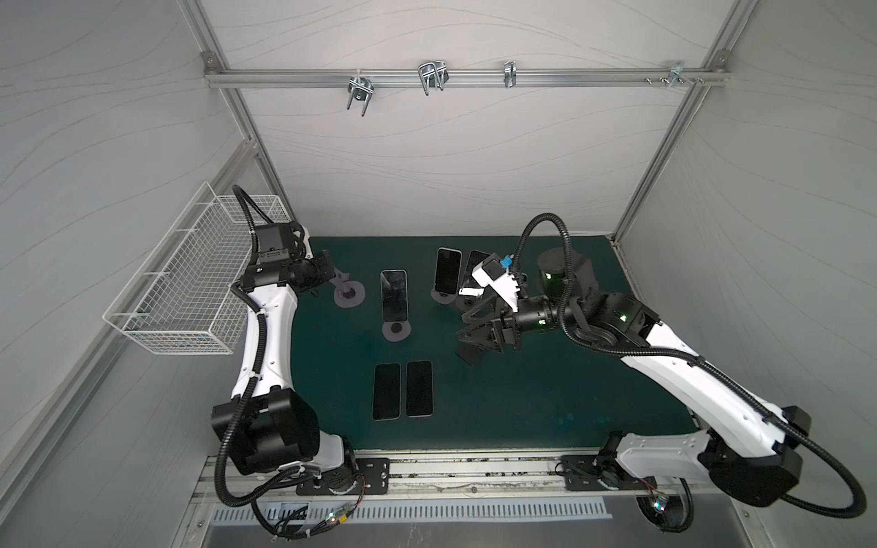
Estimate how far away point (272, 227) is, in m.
0.595
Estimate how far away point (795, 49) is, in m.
0.669
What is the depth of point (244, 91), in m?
0.867
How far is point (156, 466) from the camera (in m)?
0.640
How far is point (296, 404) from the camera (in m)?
0.422
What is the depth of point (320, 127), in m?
0.941
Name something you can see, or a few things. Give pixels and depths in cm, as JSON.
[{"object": "phone on far-left stand", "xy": [394, 288], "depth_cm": 93.5}, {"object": "black folding phone stand", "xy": [472, 354], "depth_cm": 93.4}]
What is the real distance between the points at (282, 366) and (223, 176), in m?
0.615
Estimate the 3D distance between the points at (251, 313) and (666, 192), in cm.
113.2
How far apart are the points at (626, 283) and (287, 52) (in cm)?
118.6
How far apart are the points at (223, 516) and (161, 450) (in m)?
0.197
